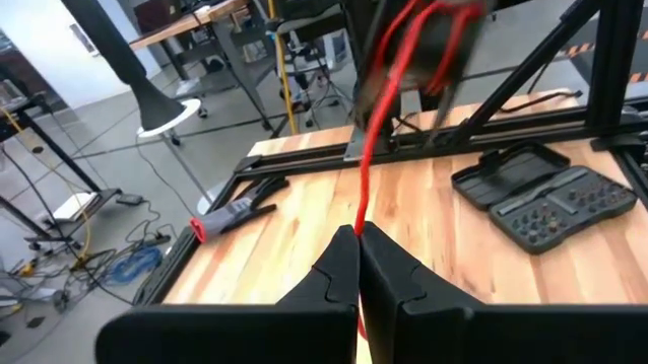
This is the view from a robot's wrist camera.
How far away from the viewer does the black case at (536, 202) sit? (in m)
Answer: around 0.46 m
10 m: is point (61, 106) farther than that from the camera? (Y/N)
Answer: N
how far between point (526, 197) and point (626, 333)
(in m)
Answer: around 0.50 m
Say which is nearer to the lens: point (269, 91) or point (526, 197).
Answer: point (526, 197)
